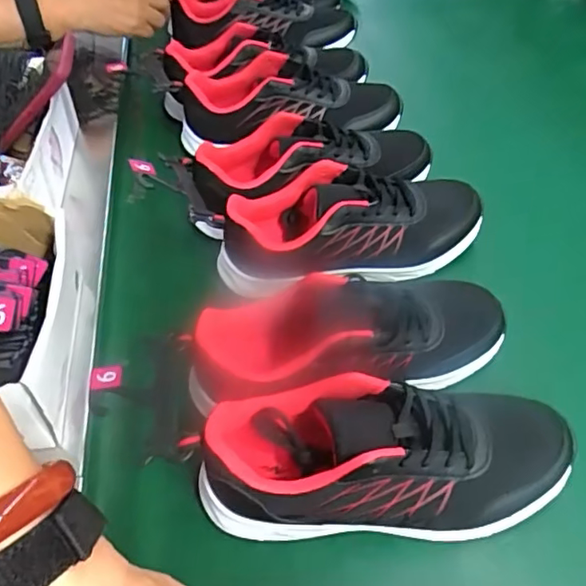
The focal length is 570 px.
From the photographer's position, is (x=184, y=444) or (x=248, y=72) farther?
(x=248, y=72)

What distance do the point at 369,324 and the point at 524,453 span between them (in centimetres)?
13.8

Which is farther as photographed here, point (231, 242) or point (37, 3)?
point (37, 3)

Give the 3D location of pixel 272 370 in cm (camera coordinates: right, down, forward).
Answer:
(-1.5, 5.9, 42.9)

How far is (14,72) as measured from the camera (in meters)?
0.616

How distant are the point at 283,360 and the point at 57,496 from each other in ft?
0.716

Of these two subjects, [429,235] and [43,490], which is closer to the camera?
[43,490]

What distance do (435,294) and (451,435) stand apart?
13.2 centimetres

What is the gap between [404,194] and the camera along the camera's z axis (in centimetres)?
56.5

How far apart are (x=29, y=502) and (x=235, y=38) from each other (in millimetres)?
621

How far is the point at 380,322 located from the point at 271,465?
134mm

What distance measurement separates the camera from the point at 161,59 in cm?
70.7

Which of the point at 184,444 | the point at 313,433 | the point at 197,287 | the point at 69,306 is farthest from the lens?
the point at 197,287

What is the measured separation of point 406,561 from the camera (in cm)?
40.4

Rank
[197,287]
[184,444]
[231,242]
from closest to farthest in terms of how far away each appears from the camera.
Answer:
[184,444] < [231,242] < [197,287]

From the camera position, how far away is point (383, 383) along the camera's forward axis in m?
0.390

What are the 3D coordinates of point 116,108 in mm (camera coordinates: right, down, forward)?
(-233, -243, 752)

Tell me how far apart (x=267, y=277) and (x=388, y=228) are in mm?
123

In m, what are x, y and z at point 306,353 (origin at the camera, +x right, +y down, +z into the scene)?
(0.010, 0.045, 0.422)

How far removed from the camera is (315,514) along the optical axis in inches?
14.84

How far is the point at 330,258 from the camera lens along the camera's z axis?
531 millimetres

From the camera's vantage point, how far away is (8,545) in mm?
213

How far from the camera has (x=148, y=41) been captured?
730mm
